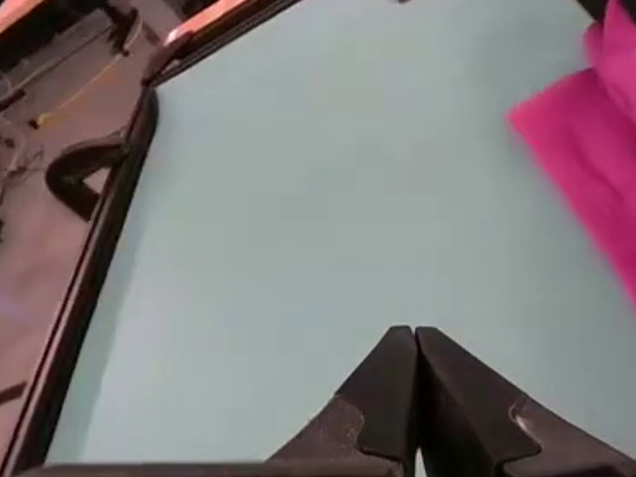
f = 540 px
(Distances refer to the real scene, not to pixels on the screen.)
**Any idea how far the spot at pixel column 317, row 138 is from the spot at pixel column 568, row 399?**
0.252 m.

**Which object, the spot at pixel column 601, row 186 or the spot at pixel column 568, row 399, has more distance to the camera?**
The spot at pixel column 601, row 186.

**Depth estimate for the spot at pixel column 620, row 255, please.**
0.198 m.

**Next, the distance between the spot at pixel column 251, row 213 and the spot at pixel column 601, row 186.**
0.220 m.

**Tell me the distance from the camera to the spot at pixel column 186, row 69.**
0.600 m.

